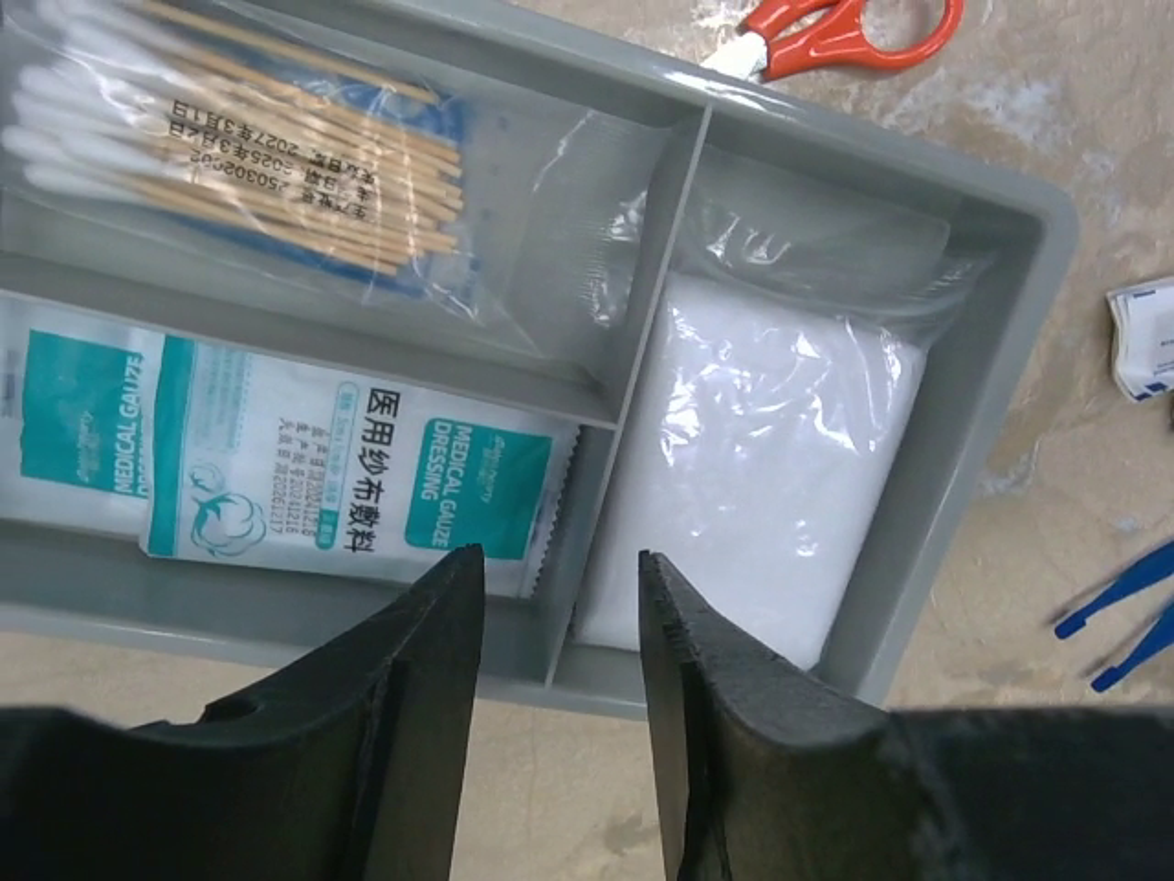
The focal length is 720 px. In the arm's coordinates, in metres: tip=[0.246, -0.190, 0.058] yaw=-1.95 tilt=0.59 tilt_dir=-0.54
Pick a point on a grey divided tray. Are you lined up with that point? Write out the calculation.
Grey divided tray: pixel (66, 586)
Spot straight below the gripper: (549, 502)
Error right in the image ≈ -0.108 m
Error up in the image ≈ -0.011 m
Image right, in the arm's axes = (cos(yaw), sin(yaw)) = (cos(-1.95), sin(-1.95)) = (-0.370, -0.929)
Image up, in the arm's axes = (-sin(yaw), cos(yaw)) = (0.929, -0.370)
Move = error right * image right + error up * image up = -0.108 * (-0.370, -0.929) + (-0.011) * (0.929, -0.370) = (0.030, 0.104) m
Goal = tip + move = (0.246, -0.190) + (0.030, 0.104) = (0.276, -0.086) m
Distance to move = sqrt(0.030^2 + 0.104^2) = 0.108 m
Lined up (within 0.02 m)? 0.108 >= 0.02, so no
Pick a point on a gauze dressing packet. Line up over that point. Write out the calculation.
Gauze dressing packet: pixel (296, 467)
Spot straight below the gripper: (549, 502)
Error right in the image ≈ -0.060 m
Error up in the image ≈ 0.013 m
Image right, in the arm's axes = (cos(yaw), sin(yaw)) = (cos(-1.95), sin(-1.95)) = (-0.370, -0.929)
Image up, in the arm's axes = (-sin(yaw), cos(yaw)) = (0.929, -0.370)
Move = error right * image right + error up * image up = -0.060 * (-0.370, -0.929) + 0.013 * (0.929, -0.370) = (0.034, 0.051) m
Goal = tip + move = (0.246, -0.190) + (0.034, 0.051) = (0.280, -0.139) m
Distance to move = sqrt(0.034^2 + 0.051^2) = 0.061 m
Already lined up (within 0.02 m)? 0.061 >= 0.02, so no
